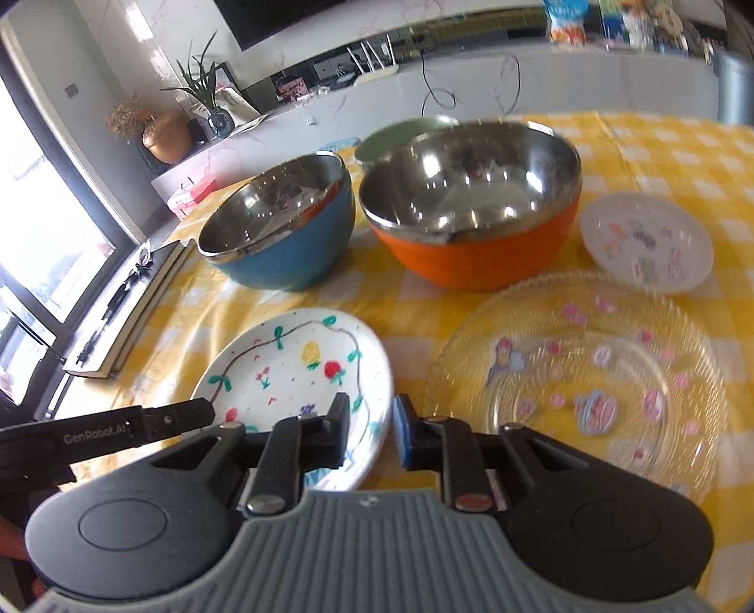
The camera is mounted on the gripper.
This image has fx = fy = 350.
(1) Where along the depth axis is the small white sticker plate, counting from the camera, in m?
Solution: Close to 0.17 meters.
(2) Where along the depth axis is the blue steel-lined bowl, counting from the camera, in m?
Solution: Close to 0.20 meters.
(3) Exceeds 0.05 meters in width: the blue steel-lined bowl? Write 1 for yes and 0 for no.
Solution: 1
